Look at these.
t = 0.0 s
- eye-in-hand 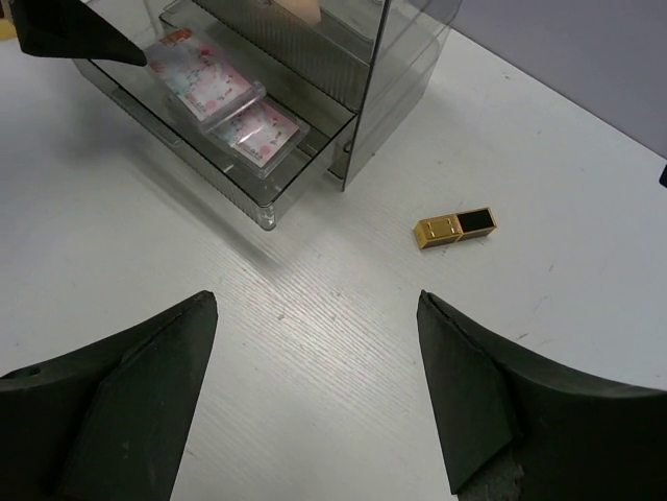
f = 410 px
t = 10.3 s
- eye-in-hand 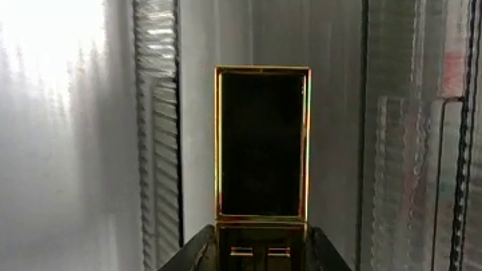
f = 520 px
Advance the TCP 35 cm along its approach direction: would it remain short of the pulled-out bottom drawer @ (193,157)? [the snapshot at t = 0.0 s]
no
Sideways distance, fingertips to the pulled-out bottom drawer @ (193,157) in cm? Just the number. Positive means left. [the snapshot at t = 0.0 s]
10.5
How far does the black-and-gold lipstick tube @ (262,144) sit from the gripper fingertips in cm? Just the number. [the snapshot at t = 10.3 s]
3.4
